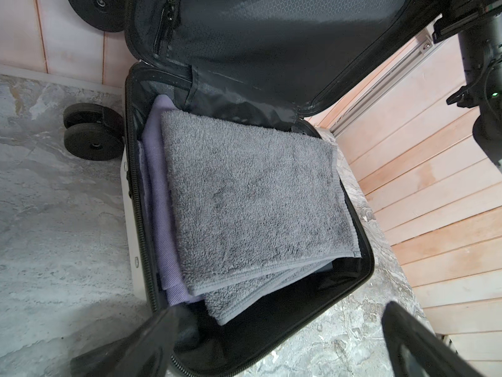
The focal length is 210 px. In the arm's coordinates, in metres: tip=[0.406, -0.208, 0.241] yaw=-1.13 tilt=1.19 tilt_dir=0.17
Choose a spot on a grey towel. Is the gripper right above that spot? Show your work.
Grey towel: pixel (263, 217)
Spot straight below the gripper: (166, 347)
Error right in the picture ≈ 0.056 m
Error up in the picture ≈ 0.124 m
Picture right, in the arm's axes = (cos(yaw), sin(yaw)) = (cos(-1.13), sin(-1.13)) = (0.427, -0.904)
Picture up, in the arm's axes = (-sin(yaw), cos(yaw)) = (0.904, 0.427)
Move = error right × picture right + error up × picture up = 0.056 × (0.427, -0.904) + 0.124 × (0.904, 0.427) = (0.136, 0.002) m
Goal = tip + move = (0.406, -0.208) + (0.136, 0.002) = (0.542, -0.206) m
Length of the move = √(0.136² + 0.002²) = 0.136 m
Lined up (within 0.02 m)? 0.136 ≥ 0.02, so no
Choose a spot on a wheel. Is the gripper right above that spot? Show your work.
Wheel: pixel (91, 142)
Spot straight below the gripper: (166, 347)
Error right in the picture ≈ -0.149 m
Error up in the picture ≈ 0.186 m
Picture right, in the arm's axes = (cos(yaw), sin(yaw)) = (cos(-1.13), sin(-1.13)) = (0.427, -0.904)
Picture up, in the arm's axes = (-sin(yaw), cos(yaw)) = (0.904, 0.427)
Move = error right × picture right + error up × picture up = -0.149 × (0.427, -0.904) + 0.186 × (0.904, 0.427) = (0.105, 0.214) m
Goal = tip + move = (0.406, -0.208) + (0.105, 0.214) = (0.511, 0.006) m
Length of the move = √(0.105² + 0.214²) = 0.238 m
Lined up (within 0.02 m)? 0.238 ≥ 0.02, so no
